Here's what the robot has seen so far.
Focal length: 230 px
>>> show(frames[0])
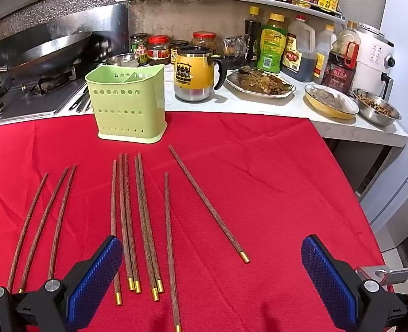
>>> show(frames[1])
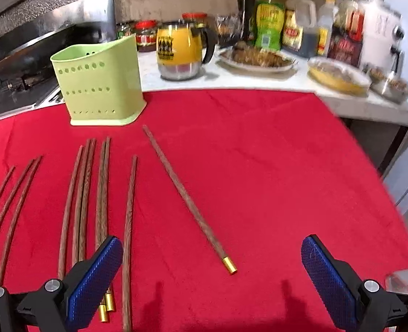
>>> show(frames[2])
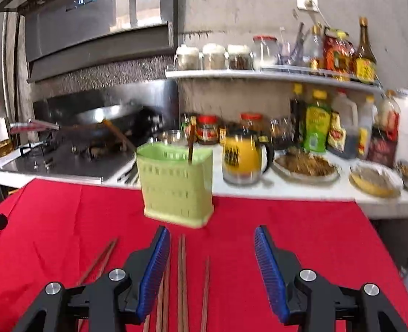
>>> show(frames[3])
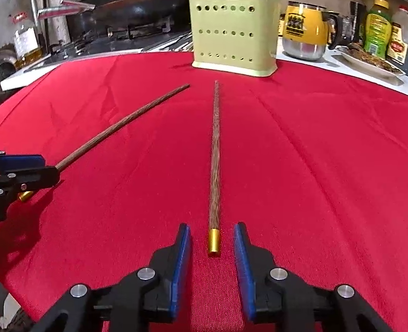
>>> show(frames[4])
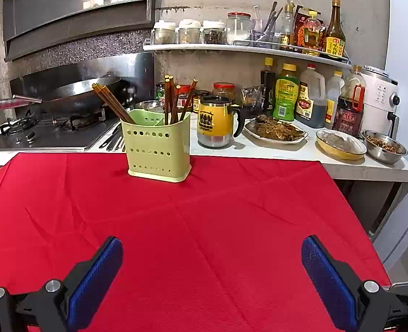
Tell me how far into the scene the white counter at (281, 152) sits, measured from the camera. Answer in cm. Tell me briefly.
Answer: That's 62.2 centimeters.
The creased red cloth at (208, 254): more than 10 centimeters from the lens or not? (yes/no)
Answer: Yes
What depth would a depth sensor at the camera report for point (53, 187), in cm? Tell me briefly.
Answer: About 45.0 centimeters from the camera.
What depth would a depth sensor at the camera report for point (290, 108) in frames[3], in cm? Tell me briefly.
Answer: About 24.3 centimeters from the camera.
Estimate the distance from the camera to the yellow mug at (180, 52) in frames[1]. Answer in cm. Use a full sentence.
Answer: The camera is 42.3 centimeters from the yellow mug at (180, 52) in frames[1].
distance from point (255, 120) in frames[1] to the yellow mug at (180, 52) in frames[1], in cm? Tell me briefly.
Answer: Roughly 22.3 centimeters.
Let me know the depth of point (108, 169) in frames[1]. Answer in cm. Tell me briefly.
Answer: About 27.2 centimeters.
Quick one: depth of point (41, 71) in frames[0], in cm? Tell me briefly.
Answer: Approximately 51.7 centimeters.
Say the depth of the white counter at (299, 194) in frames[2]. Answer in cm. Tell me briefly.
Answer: Depth: 52.2 centimeters.
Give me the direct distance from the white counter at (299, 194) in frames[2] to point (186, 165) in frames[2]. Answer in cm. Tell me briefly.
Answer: Around 31.3 centimeters, point to point.
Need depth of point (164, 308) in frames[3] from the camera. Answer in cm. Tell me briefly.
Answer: I'd estimate 6.0 centimeters.
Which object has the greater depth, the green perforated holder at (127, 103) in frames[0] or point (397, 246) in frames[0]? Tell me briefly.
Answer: Point (397, 246) in frames[0] is more distant.
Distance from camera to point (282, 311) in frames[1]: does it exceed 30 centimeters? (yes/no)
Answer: No
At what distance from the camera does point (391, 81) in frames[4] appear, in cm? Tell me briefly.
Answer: It's 60.3 centimeters away.
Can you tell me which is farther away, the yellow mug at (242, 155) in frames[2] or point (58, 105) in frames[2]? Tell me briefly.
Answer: That would be point (58, 105) in frames[2].
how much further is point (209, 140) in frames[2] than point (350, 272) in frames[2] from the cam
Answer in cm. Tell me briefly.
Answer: 58.0 centimeters farther.
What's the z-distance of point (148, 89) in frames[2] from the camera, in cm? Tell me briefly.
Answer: It's about 89.3 centimeters away.
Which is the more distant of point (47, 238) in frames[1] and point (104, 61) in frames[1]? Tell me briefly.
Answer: Point (104, 61) in frames[1] is deeper.
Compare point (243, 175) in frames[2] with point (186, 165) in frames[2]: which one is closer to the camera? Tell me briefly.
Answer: point (186, 165) in frames[2]
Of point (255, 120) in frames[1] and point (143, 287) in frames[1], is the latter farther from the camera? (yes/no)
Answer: No
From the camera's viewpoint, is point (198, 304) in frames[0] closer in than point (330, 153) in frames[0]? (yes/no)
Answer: Yes
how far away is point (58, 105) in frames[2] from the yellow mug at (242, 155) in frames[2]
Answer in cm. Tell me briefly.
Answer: Around 103.8 centimeters, point to point.
